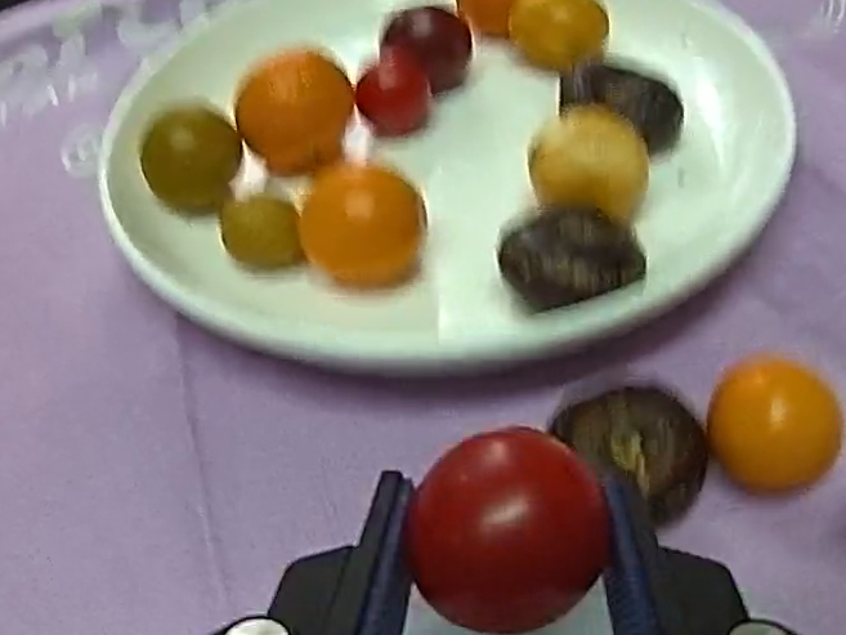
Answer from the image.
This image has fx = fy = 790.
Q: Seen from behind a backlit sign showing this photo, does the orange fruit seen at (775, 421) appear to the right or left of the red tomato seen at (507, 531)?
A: left
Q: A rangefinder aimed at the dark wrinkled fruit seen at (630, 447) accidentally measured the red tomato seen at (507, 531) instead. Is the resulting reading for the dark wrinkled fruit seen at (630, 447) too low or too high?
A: too low
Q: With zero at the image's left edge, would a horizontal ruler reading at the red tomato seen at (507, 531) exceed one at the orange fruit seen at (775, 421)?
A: no
